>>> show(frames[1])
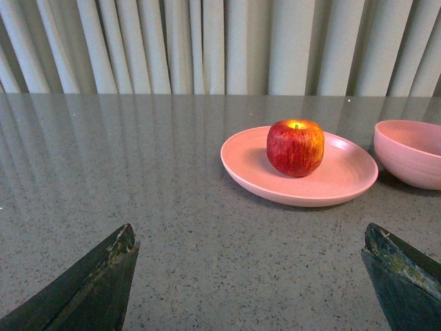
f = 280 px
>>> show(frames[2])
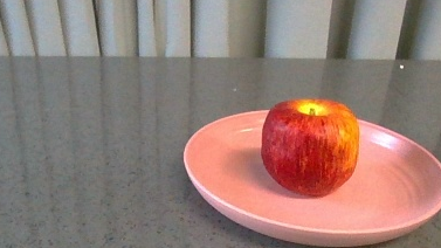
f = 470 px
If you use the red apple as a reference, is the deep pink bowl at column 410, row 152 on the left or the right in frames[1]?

right

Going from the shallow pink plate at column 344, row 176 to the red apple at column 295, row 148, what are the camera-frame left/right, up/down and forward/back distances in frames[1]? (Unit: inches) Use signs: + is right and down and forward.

-2.8, -1.3, -1.3

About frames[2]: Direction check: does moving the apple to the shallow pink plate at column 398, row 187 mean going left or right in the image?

right

